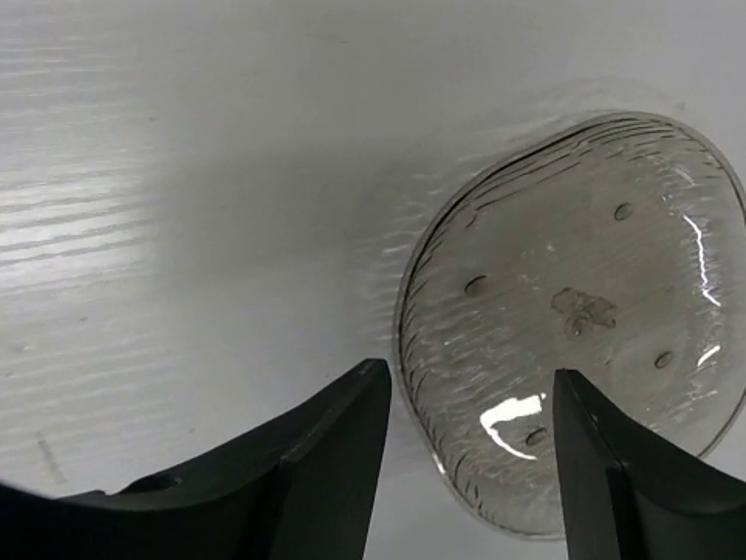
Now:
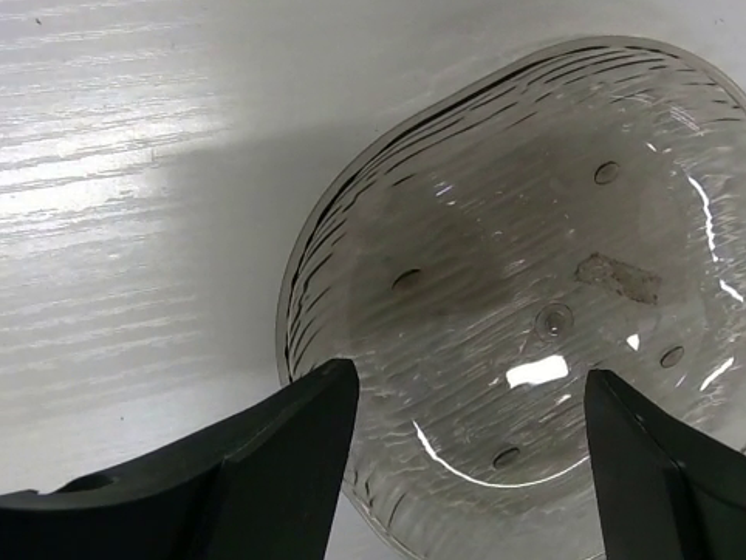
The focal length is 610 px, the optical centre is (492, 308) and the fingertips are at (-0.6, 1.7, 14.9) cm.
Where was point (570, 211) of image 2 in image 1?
[595, 239]
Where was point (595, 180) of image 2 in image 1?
[614, 216]
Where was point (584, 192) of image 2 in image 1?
[606, 225]
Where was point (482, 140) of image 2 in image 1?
[541, 180]
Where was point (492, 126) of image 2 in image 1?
[549, 170]
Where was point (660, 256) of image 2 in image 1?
[657, 278]
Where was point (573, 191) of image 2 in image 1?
[599, 224]
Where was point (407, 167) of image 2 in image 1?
[489, 196]
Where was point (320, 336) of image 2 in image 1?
[414, 322]
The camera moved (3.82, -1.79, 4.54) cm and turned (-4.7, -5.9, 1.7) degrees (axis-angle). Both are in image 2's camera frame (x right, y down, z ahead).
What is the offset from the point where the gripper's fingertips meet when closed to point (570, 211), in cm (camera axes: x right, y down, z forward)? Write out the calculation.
In image 1: (595, 239)
Lens distortion: small
With the camera's turn undone = (595, 239) rotated by (4.7, 5.9, -1.7) degrees = (660, 181)
Parallax in x = 660 − 570 = 90 px
Pixels from centre = 660 − 492 = 168 px
Depth = (focal length × move right − pixels from centre × move ahead) ÷ parallax = (610 × 3.82 − 168 × 4.54) ÷ 90 = (2330.2 − 762.72) ÷ 90 = 1567.48 ÷ 90 = 17.4 cm
Right of the camera = (x − centre x) × depth ÷ focal length = (570 − 492) × 17.4 ÷ 610 = 2.2 cm
Down from the camera = (y − centre y) × depth ÷ focal length = (211 − 308) × 17.4 ÷ 610 = -2.8 cm
Offset = (right, down, depth) − fingertips = (2.2, -2.8, 17.4) − (-0.6, 1.7, 14.9) = (2.8, -4.5, 2.5) cm
Between the fingers? no
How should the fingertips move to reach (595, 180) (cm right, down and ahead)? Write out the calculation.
In image 1: (614, 216)
Lens distortion: small
With the camera's turn undone = (614, 216) rotated by (4.7, 5.9, -1.7) degrees = (680, 156)
Parallax in x = 680 − 595 = 85 px
Pixels from centre = 680 − 492 = 188 px
Depth = (focal length × move right − pixels from centre × move ahead) ÷ parallax = (610 × 3.82 − 188 × 4.54) ÷ 85 = (2330.2 − 853.52) ÷ 85 = 1476.68 ÷ 85 = 17.4 cm
Right of the camera = (x − centre x) × depth ÷ focal length = (595 − 492) × 17.4 ÷ 610 = 2.9 cm
Down from the camera = (y − centre y) × depth ÷ focal length = (180 − 308) × 17.4 ÷ 610 = -3.7 cm
Offset = (right, down, depth) − fingertips = (2.9, -3.7, 17.4) − (-0.6, 1.7, 14.9) = (3.5, -5.4, 2.5) cm
Between the fingers? no
